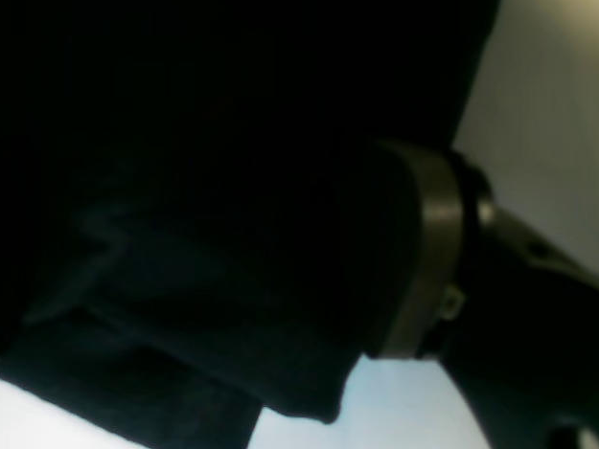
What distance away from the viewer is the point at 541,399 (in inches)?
2.96

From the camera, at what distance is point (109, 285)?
3.97 inches

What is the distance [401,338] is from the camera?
0.087 metres

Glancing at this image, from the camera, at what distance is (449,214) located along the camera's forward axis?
79 millimetres

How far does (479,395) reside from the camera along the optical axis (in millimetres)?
85

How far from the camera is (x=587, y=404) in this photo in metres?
0.069

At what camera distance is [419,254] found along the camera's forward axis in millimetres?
80

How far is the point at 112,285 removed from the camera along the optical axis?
101mm

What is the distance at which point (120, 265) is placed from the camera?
0.101 meters

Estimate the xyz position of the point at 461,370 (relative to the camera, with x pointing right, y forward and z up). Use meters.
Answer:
(0.024, 0.087, -0.022)
